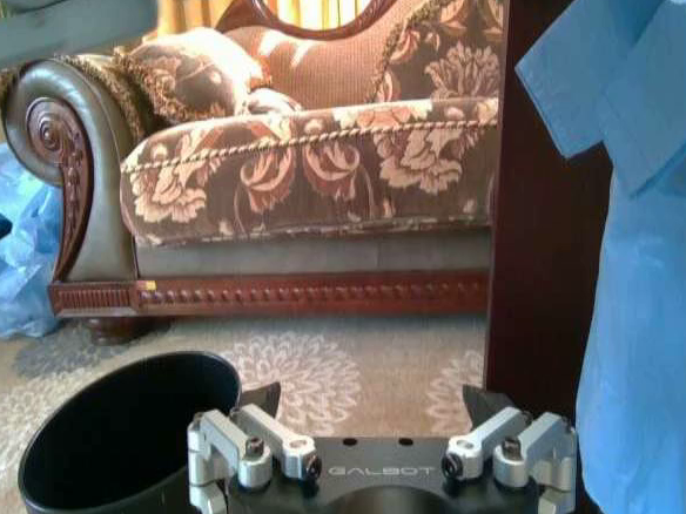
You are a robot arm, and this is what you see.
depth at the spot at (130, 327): 114 cm
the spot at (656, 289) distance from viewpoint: 24 cm
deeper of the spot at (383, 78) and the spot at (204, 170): the spot at (383, 78)
